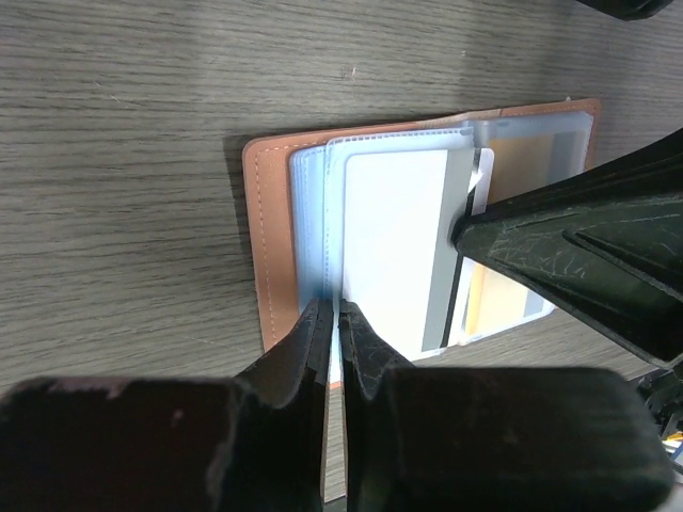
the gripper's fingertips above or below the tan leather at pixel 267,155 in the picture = Below.
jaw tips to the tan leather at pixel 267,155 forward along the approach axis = 2.1cm.
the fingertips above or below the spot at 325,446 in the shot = Above.
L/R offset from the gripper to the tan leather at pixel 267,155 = 1.9cm left.
